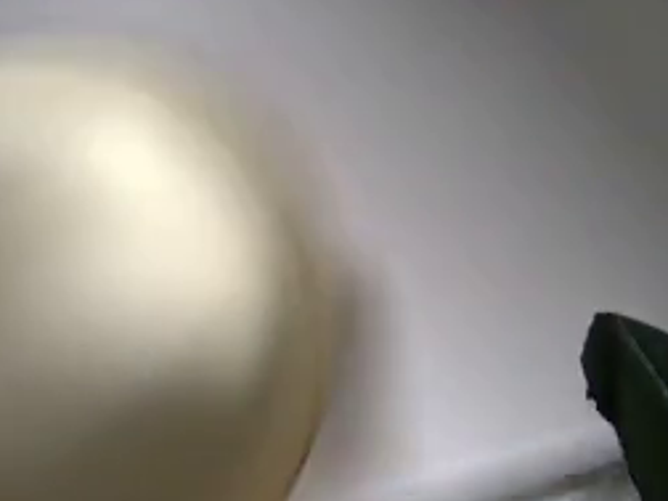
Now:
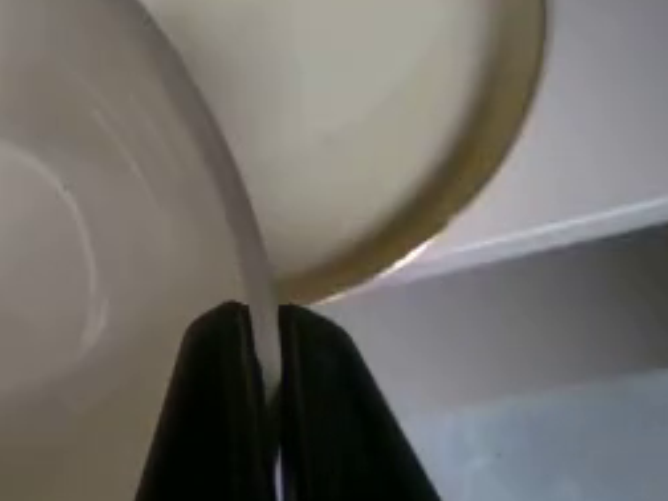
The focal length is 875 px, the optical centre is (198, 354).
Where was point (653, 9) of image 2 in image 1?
[396, 223]
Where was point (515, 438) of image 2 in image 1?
out of view
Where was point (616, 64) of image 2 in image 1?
[367, 282]
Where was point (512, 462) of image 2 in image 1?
out of view
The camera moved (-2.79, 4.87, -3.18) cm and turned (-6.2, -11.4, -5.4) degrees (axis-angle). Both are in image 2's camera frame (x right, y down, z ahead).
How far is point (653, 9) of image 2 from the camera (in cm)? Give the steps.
Match in image 1: (396, 223)
Lens distortion: small
Without the rotation = (396, 223) rotated by (6.2, 11.4, 5.4) degrees = (615, 141)
Parallax in y = 141 - 9 = 132 px
Pixels from centre = 141 - 354 = -213 px
Depth = (focal length * move down - pixels from centre * move ahead) / parallax = (875 * 4.87 - (-213) * (-3.18)) / 132 = (4261.25 - 677.34) / 132 = 3583.91 / 132 = 27.2 cm
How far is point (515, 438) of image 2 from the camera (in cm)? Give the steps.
Match in image 1: out of view, so can't triangulate
Depth ≈ 62.0 cm
